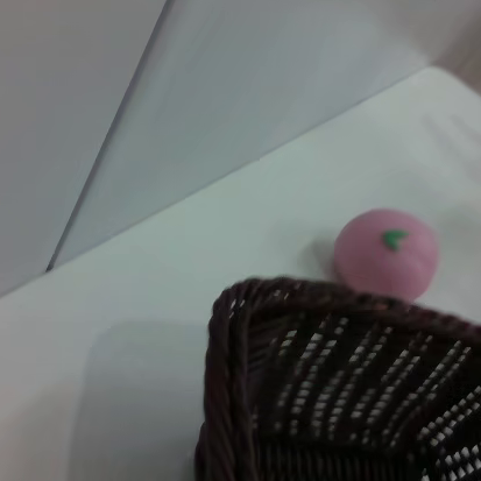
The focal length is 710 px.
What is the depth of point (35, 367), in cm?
34.8
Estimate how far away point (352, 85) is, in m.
0.601
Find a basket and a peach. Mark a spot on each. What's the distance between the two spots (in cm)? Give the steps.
Basket: at (370, 403), depth ≈ 36.7 cm
Peach: at (384, 252), depth ≈ 45.2 cm
Gap across the image ≈ 8.1 cm
Depth gap = 45.2 - 36.7 = 8.5 cm
Total distance = √(gap across the image² + depth gap²) = √(8.1² + 8.5²) = 11.7 cm
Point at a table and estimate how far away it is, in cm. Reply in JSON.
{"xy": [103, 322], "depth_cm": 38.2}
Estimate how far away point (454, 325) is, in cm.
33.7
